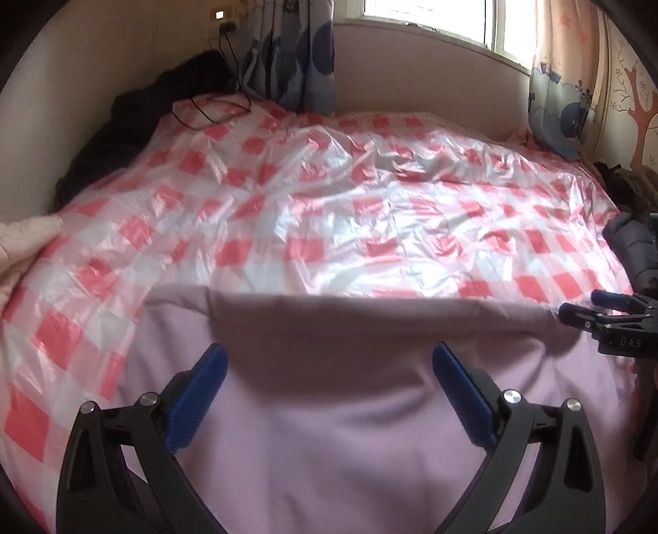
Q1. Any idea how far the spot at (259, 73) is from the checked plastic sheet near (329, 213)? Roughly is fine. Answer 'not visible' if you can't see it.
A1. about 24 inches

